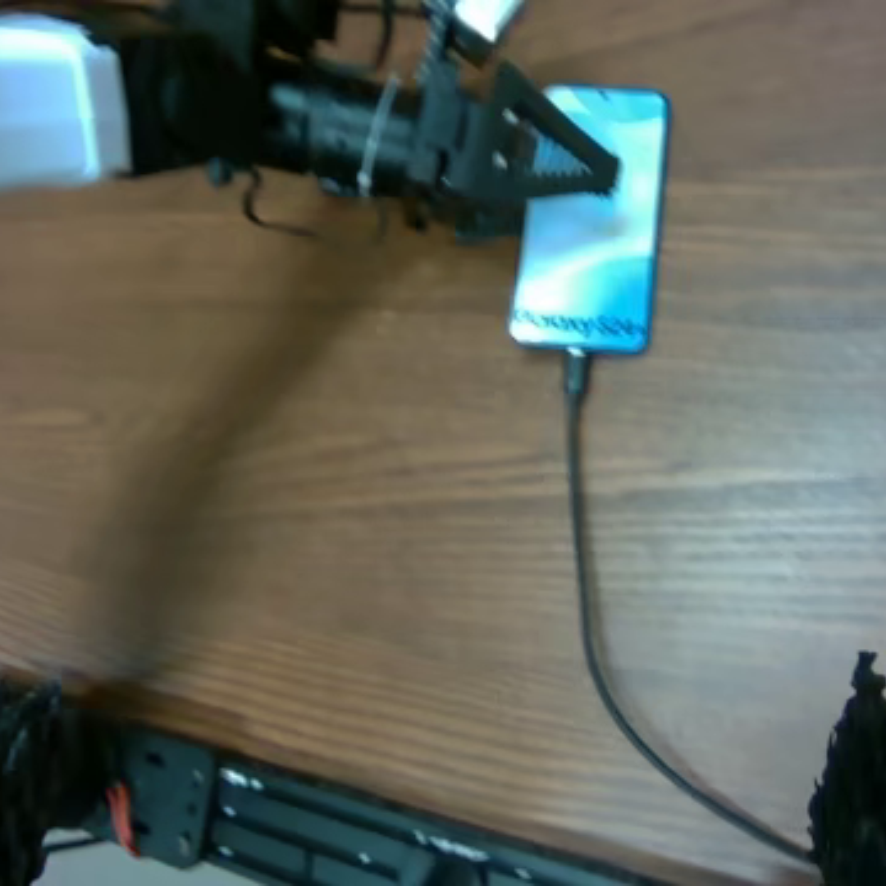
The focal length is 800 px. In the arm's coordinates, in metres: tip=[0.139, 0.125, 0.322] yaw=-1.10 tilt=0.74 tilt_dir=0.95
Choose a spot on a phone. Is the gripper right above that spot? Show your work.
Phone: pixel (589, 237)
Going straight down, the gripper lands at: (711, 640)
Offset right in the picture: about -0.053 m
Offset up in the picture: about 0.223 m
Picture right, in the arm's axes = (cos(yaw), sin(yaw)) = (cos(-1.10), sin(-1.10)) = (0.454, -0.891)
Picture up, in the arm's axes = (-sin(yaw), cos(yaw)) = (0.891, 0.454)
Move = offset right * picture right + offset up * picture up = -0.053 * (0.454, -0.891) + 0.223 * (0.891, 0.454) = (0.175, 0.148) m
Target = tip + move = (0.139, 0.125) + (0.175, 0.148) = (0.314, 0.273) m
Length of the move = sqrt(0.175^2 + 0.148^2) = 0.229 m
Lined up (within 0.02 m)? 0.229 >= 0.02, so no
